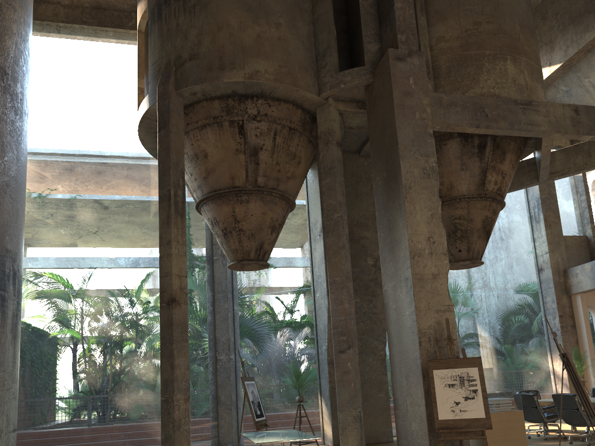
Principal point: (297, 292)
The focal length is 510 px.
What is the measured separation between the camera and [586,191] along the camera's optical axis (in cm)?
1489

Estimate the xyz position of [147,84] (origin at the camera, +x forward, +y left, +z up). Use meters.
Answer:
(10.66, 3.14, 4.34)

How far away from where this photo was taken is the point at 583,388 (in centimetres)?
696

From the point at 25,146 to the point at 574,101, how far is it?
14021mm

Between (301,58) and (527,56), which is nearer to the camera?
(301,58)

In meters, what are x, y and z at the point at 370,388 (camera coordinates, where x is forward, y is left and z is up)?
(10.99, -1.57, -2.07)

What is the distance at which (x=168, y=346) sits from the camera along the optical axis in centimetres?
787

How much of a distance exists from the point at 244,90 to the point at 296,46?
1.25m

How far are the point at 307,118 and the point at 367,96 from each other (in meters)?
1.22

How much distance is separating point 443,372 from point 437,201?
2.64 meters

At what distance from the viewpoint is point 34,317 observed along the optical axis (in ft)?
131

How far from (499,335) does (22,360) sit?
43.9 m

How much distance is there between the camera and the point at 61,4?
44.2ft

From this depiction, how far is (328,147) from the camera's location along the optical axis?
9.20 meters

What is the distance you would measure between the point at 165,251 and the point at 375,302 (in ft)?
15.8

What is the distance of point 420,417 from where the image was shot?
7229 millimetres

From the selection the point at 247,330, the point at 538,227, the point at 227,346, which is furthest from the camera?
the point at 247,330

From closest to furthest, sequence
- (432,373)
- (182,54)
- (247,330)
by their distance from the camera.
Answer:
(432,373) < (182,54) < (247,330)

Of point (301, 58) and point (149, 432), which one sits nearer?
point (301, 58)

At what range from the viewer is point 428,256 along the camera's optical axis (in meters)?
7.55

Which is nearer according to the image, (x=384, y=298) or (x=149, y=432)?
(x=384, y=298)

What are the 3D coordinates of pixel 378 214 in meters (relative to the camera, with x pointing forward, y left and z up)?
(8.60, -1.37, 1.30)

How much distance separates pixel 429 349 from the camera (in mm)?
7273
